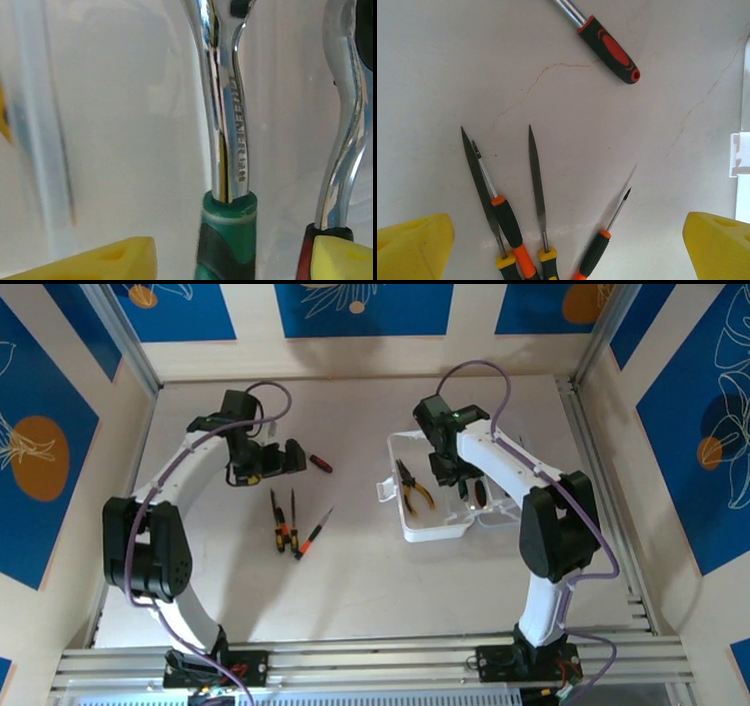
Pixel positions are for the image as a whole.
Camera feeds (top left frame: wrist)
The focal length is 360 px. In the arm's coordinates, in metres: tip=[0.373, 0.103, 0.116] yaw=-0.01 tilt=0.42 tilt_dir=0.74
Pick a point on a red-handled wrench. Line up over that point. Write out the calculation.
Red-handled wrench: pixel (354, 116)
Spot straight below the gripper: (228, 244)
Gap right in the picture ≈ 0.042 m
Gap up in the picture ≈ 0.032 m
Picture right, in the arm's axes = (cos(yaw), sin(yaw)) = (cos(-0.01), sin(-0.01)) = (1.000, -0.010)
Picture up, in the arm's axes = (-sin(yaw), cos(yaw)) = (0.010, 1.000)
Move = gap right · picture right + gap up · picture up = 0.042 · (1.000, -0.010) + 0.032 · (0.010, 1.000) = (0.042, 0.032) m
New position = tip + move = (0.373, 0.103) + (0.042, 0.032) = (0.415, 0.135) m
Distance to move = √(0.042² + 0.032²) = 0.053 m
Lined up before moving (within 0.02 m)? 0.053 ≥ 0.02, so no
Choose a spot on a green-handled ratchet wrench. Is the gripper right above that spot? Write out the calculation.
Green-handled ratchet wrench: pixel (224, 116)
Spot straight below the gripper: (228, 244)
Gap right in the picture ≈ 0.000 m
Gap up in the picture ≈ 0.035 m
Picture right, in the arm's axes = (cos(yaw), sin(yaw)) = (cos(-0.01), sin(-0.01)) = (1.000, -0.010)
Picture up, in the arm's axes = (-sin(yaw), cos(yaw)) = (0.010, 1.000)
Move = gap right · picture right + gap up · picture up = 0.000 · (1.000, -0.010) + 0.035 · (0.010, 1.000) = (0.000, 0.035) m
New position = tip + move = (0.373, 0.103) + (0.000, 0.035) = (0.373, 0.138) m
Distance to move = √(0.000² + 0.035²) = 0.035 m
Lined up (within 0.02 m)? 0.035 ≥ 0.02, so no
